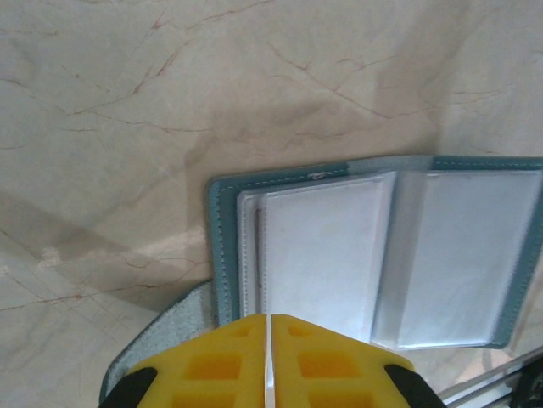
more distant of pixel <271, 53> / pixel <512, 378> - pixel <512, 378>
